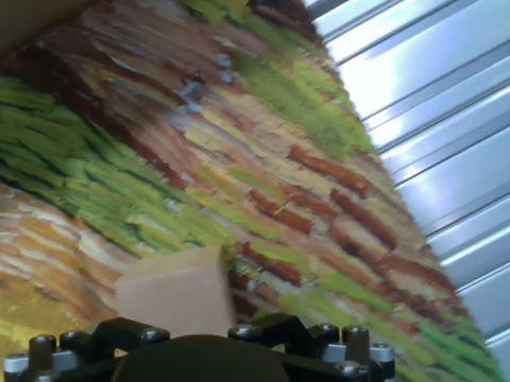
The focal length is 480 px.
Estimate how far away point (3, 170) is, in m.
0.32
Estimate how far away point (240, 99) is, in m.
0.31
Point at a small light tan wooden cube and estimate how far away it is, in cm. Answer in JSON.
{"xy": [172, 290], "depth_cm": 26.2}
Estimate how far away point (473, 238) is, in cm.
30.8
